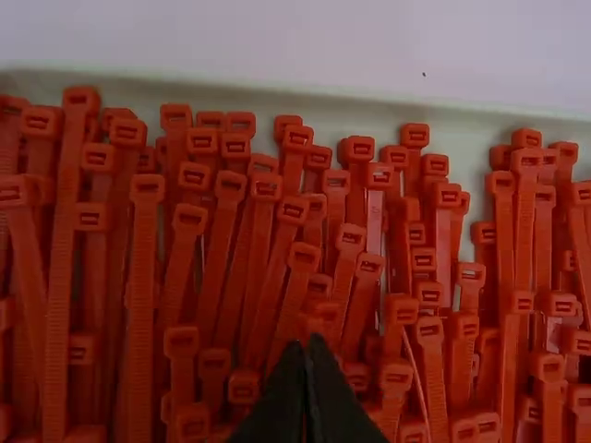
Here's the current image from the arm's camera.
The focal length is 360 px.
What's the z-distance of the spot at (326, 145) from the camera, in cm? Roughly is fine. 12 cm.
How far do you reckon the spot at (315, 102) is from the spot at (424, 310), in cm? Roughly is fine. 8 cm.
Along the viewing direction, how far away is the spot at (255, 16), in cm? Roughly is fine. 12 cm.
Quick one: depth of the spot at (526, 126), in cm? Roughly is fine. 13 cm.
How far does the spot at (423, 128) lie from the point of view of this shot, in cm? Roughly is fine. 13 cm.
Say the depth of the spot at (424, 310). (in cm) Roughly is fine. 11 cm.
